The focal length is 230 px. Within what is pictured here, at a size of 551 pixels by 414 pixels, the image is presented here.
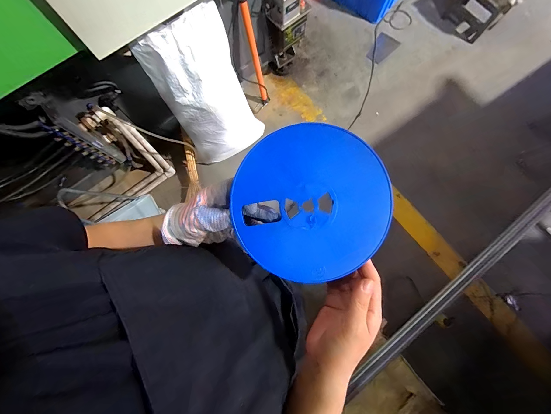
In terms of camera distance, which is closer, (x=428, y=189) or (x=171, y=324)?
(x=171, y=324)

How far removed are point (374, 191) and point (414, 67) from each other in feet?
6.039

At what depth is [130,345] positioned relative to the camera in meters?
0.188

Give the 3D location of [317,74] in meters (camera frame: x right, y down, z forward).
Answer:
(0.286, -0.899, 1.575)

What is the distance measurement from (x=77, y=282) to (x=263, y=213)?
18.0cm

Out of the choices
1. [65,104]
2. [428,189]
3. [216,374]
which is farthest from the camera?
[428,189]

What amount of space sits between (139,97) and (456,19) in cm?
224.6

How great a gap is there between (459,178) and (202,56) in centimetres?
193.5

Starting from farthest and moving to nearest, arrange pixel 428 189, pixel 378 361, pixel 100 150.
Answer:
pixel 428 189 → pixel 100 150 → pixel 378 361

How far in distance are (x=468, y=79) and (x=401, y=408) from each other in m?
2.019

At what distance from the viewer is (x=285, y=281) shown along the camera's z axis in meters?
0.483

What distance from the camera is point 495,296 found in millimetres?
1329

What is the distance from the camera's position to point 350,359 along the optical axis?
240 mm

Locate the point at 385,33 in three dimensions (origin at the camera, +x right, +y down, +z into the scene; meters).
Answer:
(0.788, -1.242, 1.658)

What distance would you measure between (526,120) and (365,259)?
212.1 centimetres

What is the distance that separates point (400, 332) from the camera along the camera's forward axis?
83.0 centimetres

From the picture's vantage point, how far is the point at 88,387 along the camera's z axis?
0.524ft

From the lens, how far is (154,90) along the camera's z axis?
1127mm

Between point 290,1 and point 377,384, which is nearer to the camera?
point 290,1

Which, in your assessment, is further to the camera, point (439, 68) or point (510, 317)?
point (439, 68)

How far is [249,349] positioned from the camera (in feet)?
0.832

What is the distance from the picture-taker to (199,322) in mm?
237

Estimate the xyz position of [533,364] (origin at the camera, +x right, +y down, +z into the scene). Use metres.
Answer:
(1.312, 0.800, 1.182)
